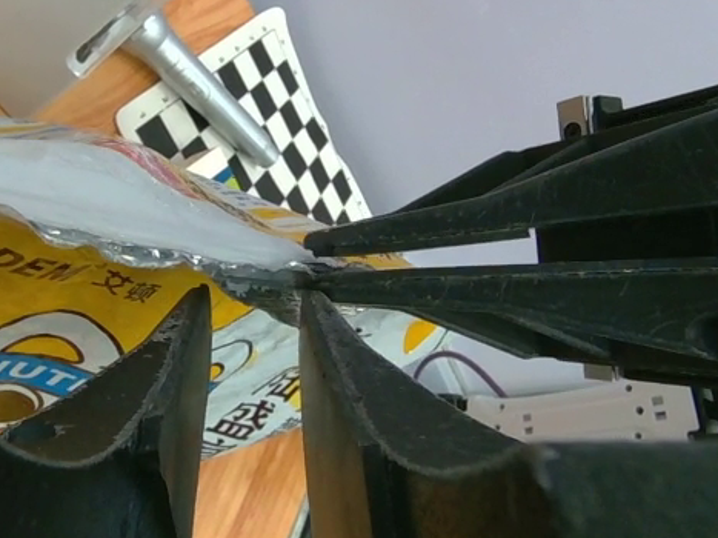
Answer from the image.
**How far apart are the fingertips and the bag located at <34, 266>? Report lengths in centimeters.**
4.8 cm

